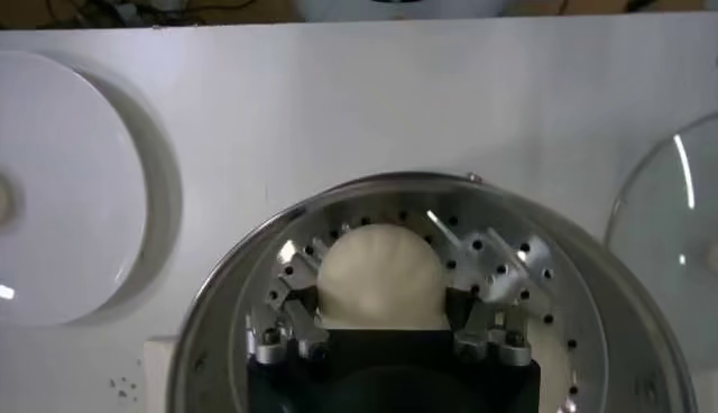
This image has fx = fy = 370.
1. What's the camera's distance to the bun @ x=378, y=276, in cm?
21.8 cm
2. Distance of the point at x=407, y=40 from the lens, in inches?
15.4 in
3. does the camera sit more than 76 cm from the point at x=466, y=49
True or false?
false
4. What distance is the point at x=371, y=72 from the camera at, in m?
0.398 m
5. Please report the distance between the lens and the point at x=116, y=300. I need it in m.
0.461 m
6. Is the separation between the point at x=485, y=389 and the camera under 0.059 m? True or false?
false
